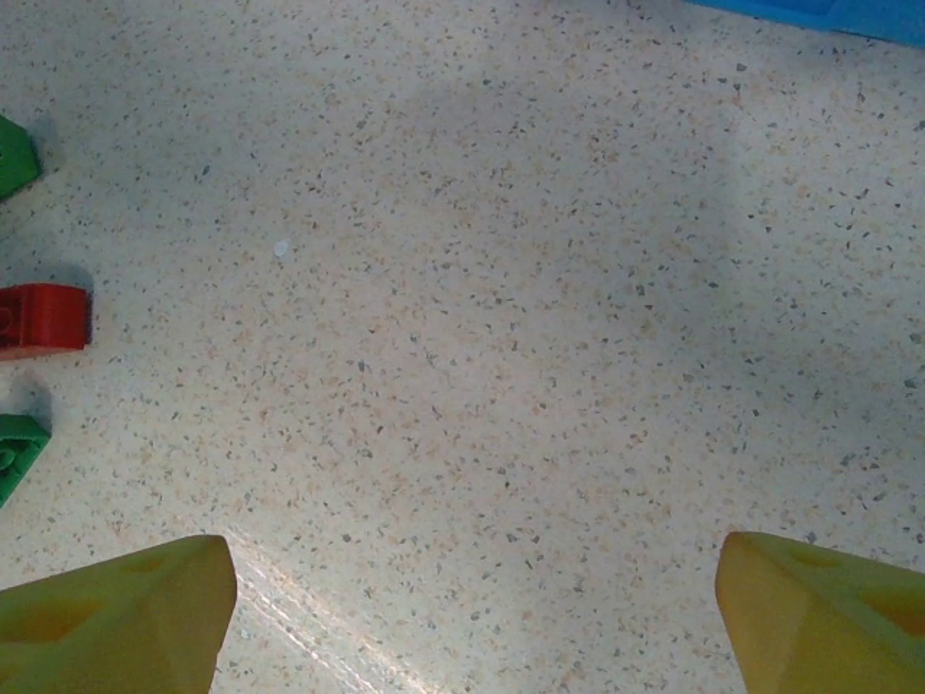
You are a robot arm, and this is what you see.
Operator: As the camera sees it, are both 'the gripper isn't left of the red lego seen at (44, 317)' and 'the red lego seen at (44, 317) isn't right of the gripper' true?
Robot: Yes
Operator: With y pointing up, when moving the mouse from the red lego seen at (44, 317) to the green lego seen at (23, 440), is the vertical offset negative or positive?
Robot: Negative
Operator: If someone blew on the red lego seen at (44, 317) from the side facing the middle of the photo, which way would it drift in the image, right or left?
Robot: Left
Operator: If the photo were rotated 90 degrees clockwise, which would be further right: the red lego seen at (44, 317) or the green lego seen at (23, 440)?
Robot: The red lego
